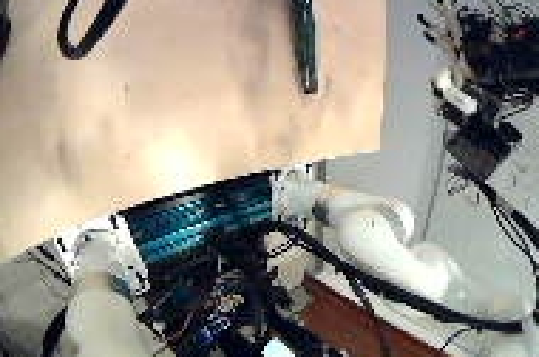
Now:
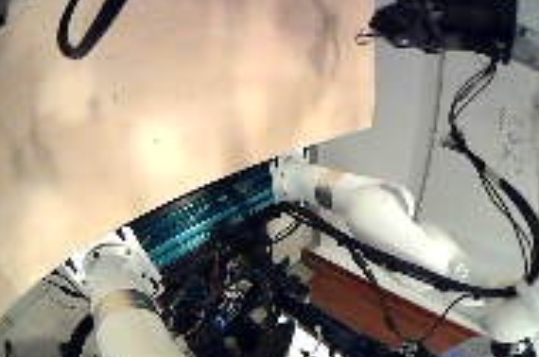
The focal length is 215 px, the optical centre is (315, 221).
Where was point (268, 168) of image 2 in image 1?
[268, 179]
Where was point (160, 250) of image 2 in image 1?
[150, 247]
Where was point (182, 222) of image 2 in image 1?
[177, 221]
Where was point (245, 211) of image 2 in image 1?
[241, 220]
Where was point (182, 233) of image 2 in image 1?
[175, 233]
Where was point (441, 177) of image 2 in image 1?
[446, 206]
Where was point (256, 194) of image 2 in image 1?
[254, 204]
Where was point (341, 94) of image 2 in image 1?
[347, 115]
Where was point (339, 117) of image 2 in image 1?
[344, 137]
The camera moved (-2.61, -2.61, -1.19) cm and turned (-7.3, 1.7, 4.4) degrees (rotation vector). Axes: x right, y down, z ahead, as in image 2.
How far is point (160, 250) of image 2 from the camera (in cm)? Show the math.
Same point in image 1: (150, 247)
Lens distortion: too large to triangulate
Estimated depth ≈ 36.0 cm
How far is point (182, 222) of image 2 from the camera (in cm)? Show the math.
Same point in image 1: (177, 221)
Lens distortion: too large to triangulate
Estimated depth ≈ 38.0 cm
